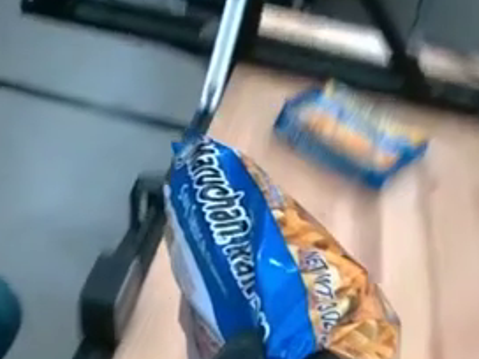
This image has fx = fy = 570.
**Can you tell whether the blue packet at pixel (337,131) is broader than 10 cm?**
Yes

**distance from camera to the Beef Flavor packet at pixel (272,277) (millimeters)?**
106 mm

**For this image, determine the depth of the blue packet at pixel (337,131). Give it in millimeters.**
570 mm

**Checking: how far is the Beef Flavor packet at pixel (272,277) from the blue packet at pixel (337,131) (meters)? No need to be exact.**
0.50 m

